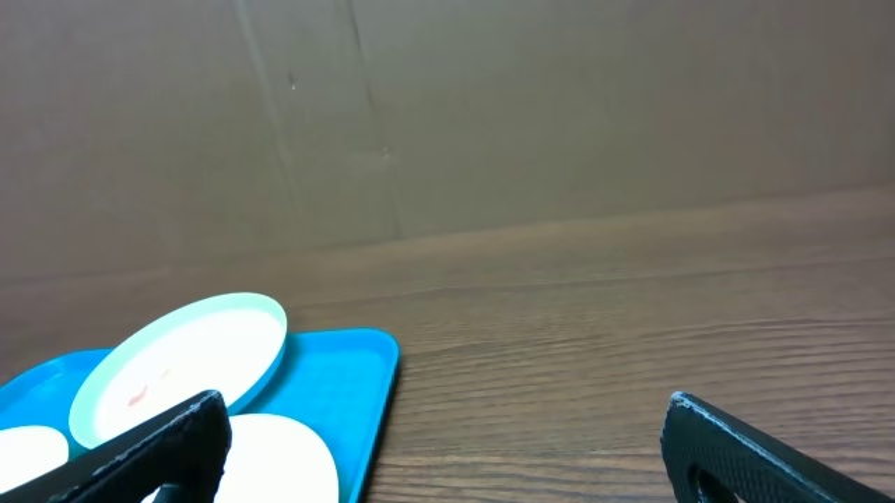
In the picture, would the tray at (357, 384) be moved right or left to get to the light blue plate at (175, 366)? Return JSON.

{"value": "left"}

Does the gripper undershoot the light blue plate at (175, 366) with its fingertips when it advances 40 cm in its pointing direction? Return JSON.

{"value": false}

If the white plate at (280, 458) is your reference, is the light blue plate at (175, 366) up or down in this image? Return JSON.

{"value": "up"}

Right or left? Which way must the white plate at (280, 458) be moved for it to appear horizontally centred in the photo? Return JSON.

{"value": "right"}

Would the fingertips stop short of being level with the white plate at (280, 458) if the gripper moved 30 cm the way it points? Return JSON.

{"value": false}

